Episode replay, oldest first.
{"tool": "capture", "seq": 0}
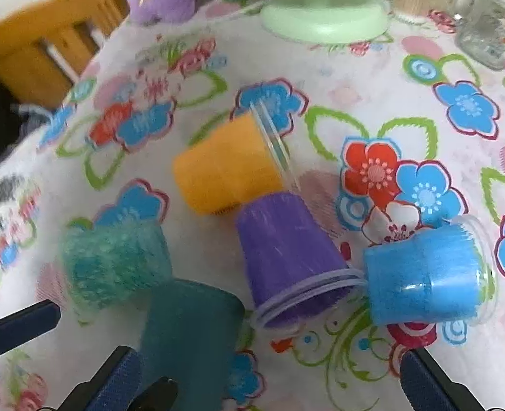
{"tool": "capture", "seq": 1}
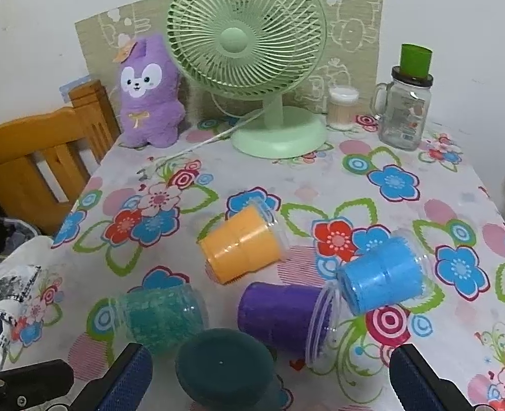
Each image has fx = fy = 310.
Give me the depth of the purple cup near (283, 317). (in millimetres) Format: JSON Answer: {"result_mm": 242}
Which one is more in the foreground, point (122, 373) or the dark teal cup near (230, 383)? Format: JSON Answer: {"result": "point (122, 373)"}
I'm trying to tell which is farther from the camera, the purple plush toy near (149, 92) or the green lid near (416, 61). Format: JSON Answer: {"result": "purple plush toy"}
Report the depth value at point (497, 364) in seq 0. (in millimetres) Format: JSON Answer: {"result_mm": 166}
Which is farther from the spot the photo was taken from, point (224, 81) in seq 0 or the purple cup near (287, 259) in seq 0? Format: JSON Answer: {"result": "point (224, 81) in seq 0"}
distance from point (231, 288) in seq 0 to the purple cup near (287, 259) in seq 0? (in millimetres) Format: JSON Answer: {"result_mm": 80}
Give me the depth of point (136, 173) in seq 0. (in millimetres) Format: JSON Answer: {"result_mm": 301}
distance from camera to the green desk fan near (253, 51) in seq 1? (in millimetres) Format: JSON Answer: {"result_mm": 358}
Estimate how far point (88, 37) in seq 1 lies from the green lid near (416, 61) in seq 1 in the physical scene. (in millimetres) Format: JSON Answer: {"result_mm": 618}
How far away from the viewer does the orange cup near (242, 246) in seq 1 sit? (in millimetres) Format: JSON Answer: {"result_mm": 310}
